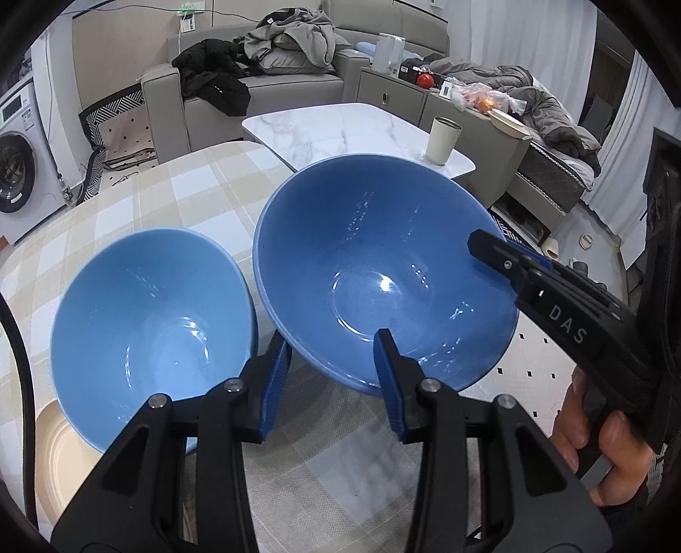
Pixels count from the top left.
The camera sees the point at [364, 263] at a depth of 25.4 centimetres.
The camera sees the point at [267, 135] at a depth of 82.2 centimetres.
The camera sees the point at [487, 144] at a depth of 106.5 centimetres.
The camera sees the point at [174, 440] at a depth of 6.1 centimetres.
